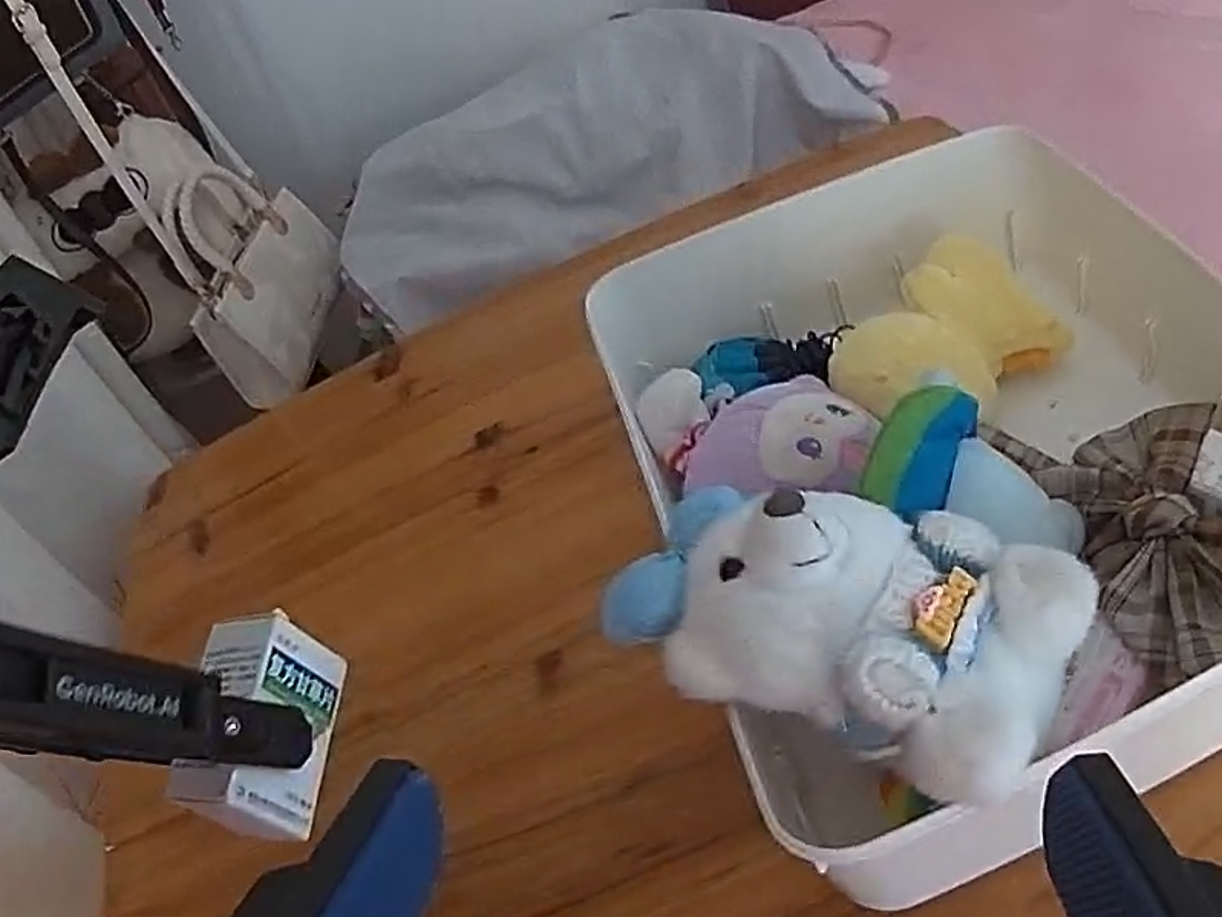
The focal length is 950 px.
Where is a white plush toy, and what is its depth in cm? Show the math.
Location: (924, 642)
Opposite edges: (803, 715), (890, 511)
Size in the image = √((890 − 803)² + (715 − 511)²) = 222 px
Real size ≈ 6.1 cm
Distance from the camera = focal length × real size / size in the image = 950 × 6.1 / 222 = 26.1 cm
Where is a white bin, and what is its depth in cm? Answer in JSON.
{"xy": [1161, 331], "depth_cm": 39.0}
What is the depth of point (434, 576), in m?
0.462
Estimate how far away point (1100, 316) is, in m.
0.439
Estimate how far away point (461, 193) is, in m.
0.881
